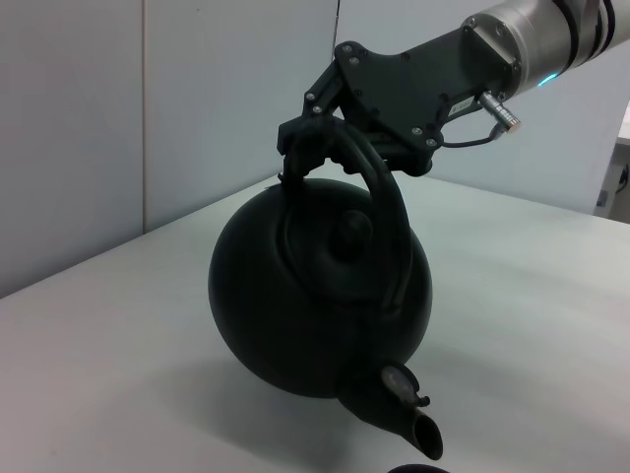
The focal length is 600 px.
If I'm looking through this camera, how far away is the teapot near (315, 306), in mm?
295 mm
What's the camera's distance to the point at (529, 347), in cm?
47.7 cm
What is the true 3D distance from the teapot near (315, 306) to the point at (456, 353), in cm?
20.2 cm
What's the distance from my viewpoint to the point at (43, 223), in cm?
48.7 cm
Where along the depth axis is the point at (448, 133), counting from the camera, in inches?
33.4 in
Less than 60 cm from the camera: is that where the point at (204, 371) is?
yes
